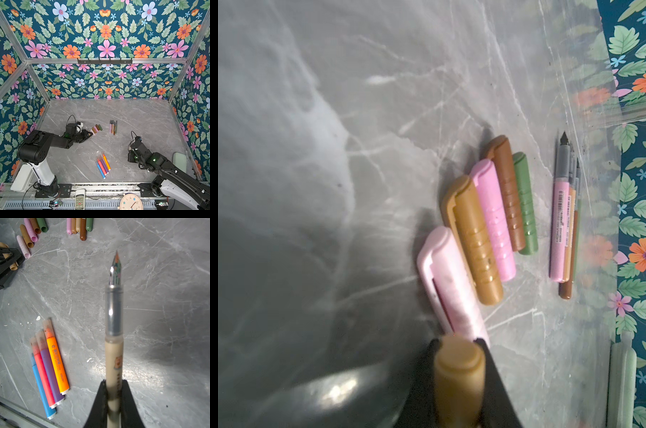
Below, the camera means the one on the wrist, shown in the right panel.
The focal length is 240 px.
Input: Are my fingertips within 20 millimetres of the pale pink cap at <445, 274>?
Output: no
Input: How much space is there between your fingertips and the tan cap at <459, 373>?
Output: 32 millimetres
